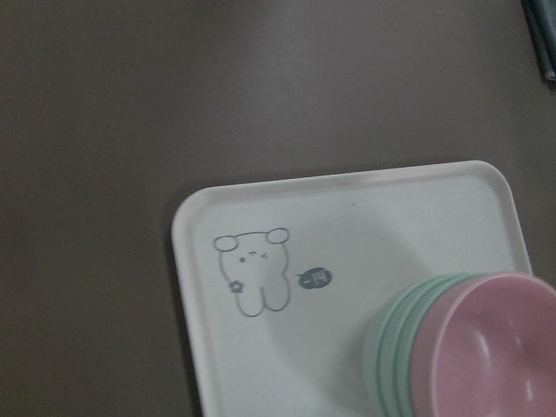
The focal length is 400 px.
Question: Is the spot at <489, 125> in excess of 20 cm from the lens?
Answer: yes

Question: Is the spot at <487, 106> in excess of 70 cm from the lens?
Answer: no

Question: Is the spot at <334, 188> in excess of 51 cm from the lens?
Answer: no

Question: Is the spot at <373, 333> in excess of 40 cm from the lens?
Answer: no

